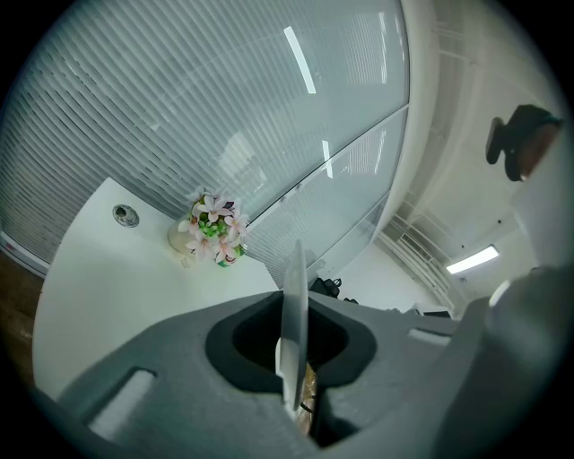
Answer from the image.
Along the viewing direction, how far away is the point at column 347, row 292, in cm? ~295.5cm.
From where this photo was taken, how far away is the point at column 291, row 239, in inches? ~35.6in.
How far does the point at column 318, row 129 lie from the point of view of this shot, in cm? ~47.7cm.
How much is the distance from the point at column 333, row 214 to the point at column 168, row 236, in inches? ~38.8in.
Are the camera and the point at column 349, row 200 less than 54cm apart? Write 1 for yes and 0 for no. 0
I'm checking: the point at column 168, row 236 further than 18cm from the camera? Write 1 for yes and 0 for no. 1
